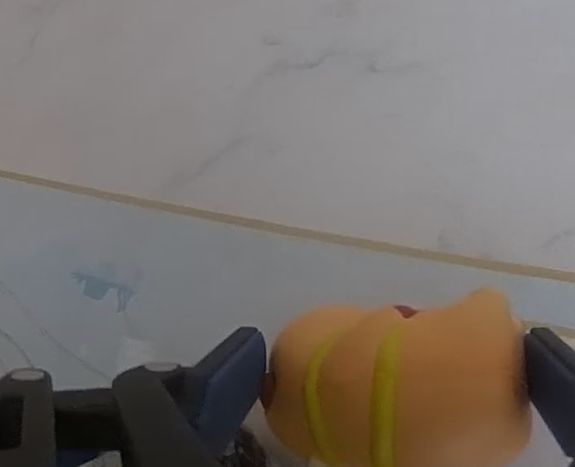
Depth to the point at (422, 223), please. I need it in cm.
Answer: 21.6 cm
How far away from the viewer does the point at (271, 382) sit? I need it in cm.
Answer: 13.2 cm
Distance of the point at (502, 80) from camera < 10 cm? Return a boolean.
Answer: false
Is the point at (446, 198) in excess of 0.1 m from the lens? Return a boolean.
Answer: true
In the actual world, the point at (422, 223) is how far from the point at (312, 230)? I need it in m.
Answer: 0.041 m
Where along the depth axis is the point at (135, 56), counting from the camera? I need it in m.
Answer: 0.324 m
